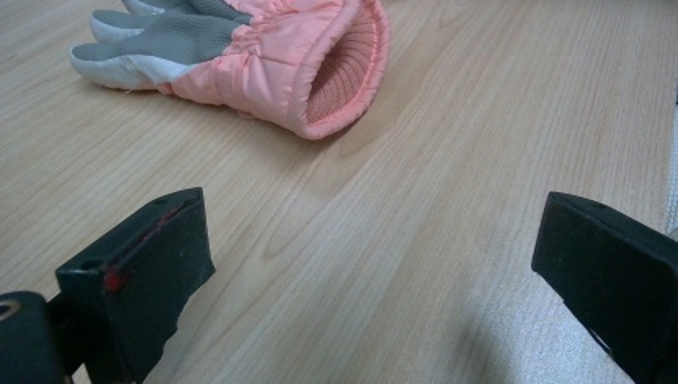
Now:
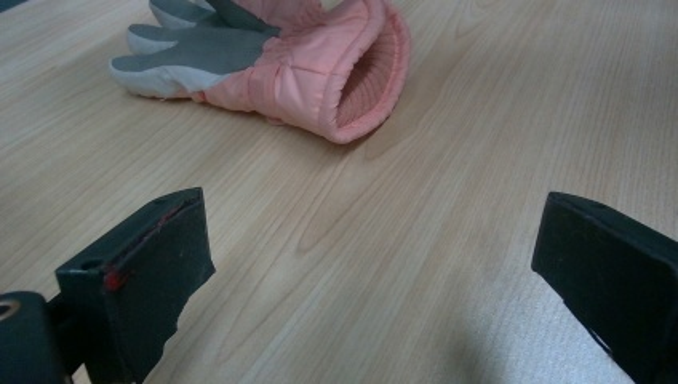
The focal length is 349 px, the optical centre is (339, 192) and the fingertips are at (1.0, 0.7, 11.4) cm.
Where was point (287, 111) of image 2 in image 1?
[255, 104]
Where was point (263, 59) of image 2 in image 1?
[231, 49]
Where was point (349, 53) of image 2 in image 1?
[320, 42]
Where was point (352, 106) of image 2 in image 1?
[326, 99]
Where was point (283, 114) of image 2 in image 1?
[253, 108]
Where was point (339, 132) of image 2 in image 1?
[311, 127]
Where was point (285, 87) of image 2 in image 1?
[253, 79]
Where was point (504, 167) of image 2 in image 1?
[486, 165]
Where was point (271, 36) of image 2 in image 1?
[241, 23]
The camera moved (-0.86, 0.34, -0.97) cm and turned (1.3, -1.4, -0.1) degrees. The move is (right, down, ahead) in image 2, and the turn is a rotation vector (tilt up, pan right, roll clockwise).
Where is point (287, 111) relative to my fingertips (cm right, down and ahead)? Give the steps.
Same point in image 1: (255, 104)
Lens distortion: small
Corrected for the turn = (255, 104) rotated by (-1.3, 1.4, 0.1) degrees = (265, 113)
Parallax in x = 265 - 287 = -22 px
Pixels from centre = 265 - 339 = -74 px
Depth = (focal length * move right - pixels from centre * move ahead) / parallax = (349 * (-0.86) - (-74) * (-0.97)) / (-22) = (-300.14 - 71.78) / (-22) = -371.92 / (-22) = 16.9 cm
Right of the camera = (x - centre x) * depth / focal length = (287 - 339) * 16.9 / 349 = -2.5 cm
Down from the camera = (y - centre y) * depth / focal length = (111 - 192) * 16.9 / 349 = -3.9 cm
Offset = (right, down, depth) - fingertips = (-2.5, -3.9, 16.9) - (1.0, 0.7, 11.4) = (-3.5, -4.6, 5.5) cm
Would closing now pinch that exact spot? no
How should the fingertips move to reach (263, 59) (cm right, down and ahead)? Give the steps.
Same point in image 1: (231, 49)
Lens distortion: small
Corrected for the turn = (231, 49) rotated by (-1.3, 1.4, 0.1) degrees = (241, 59)
Parallax in x = 241 - 263 = -22 px
Pixels from centre = 241 - 339 = -98 px
Depth = (focal length * move right - pixels from centre * move ahead) / parallax = (349 * (-0.86) - (-98) * (-0.97)) / (-22) = (-300.14 - 95.06) / (-22) = -395.2 / (-22) = 18.0 cm
Right of the camera = (x - centre x) * depth / focal length = (263 - 339) * 18.0 / 349 = -3.9 cm
Down from the camera = (y - centre y) * depth / focal length = (59 - 192) * 18.0 / 349 = -6.9 cm
Offset = (right, down, depth) - fingertips = (-3.9, -6.9, 18.0) - (1.0, 0.7, 11.4) = (-4.9, -7.6, 6.6) cm
Would closing now pinch that exact spot? no
